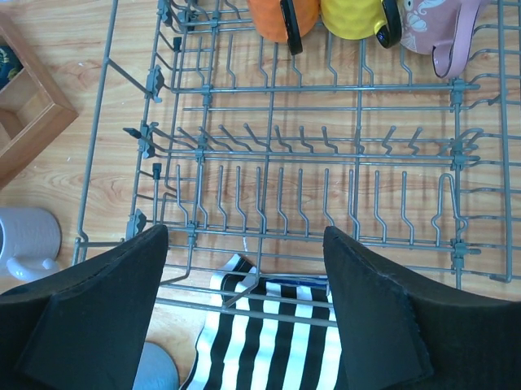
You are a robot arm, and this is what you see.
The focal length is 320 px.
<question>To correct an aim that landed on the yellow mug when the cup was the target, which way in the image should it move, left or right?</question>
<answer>right</answer>
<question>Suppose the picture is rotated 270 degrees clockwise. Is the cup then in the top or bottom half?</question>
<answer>top</answer>
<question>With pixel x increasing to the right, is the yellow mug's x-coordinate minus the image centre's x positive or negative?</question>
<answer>positive</answer>
